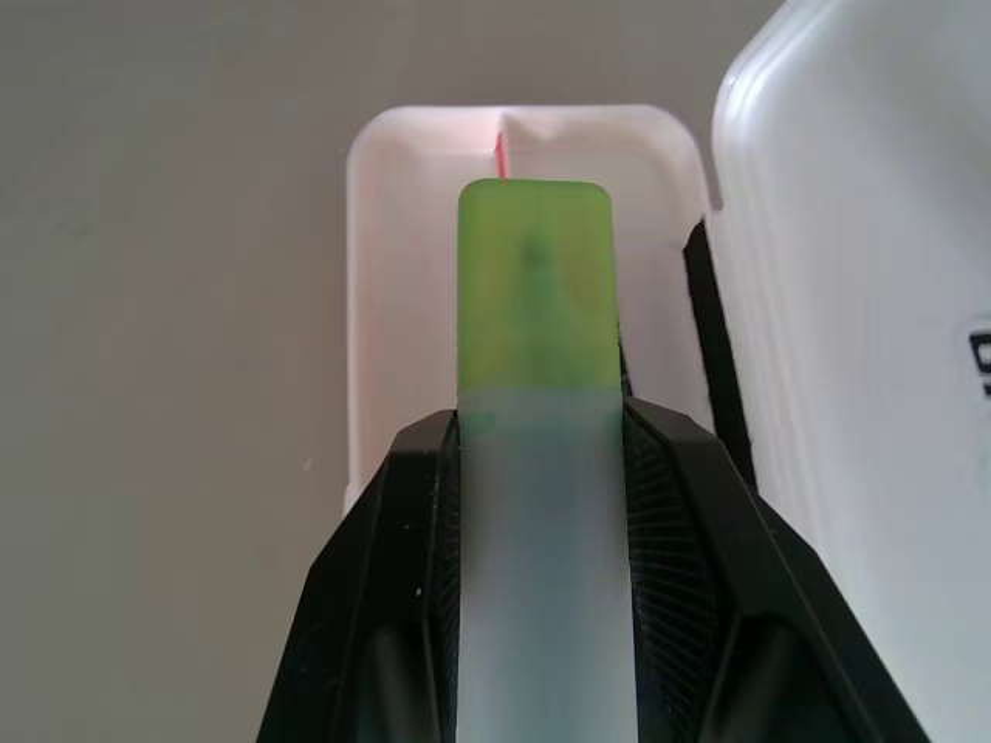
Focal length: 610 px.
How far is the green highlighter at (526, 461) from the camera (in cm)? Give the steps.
Physical span: about 2.3 cm
Edges: (462, 461), (621, 461)
Span in pixels = 621 - 462 = 159 px
Distance = focal length * physical span / span in pixels = 610 * 2.3 / 159 = 8.8 cm
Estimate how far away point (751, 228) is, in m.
0.153
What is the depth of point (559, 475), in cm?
8.8
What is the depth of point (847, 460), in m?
0.137
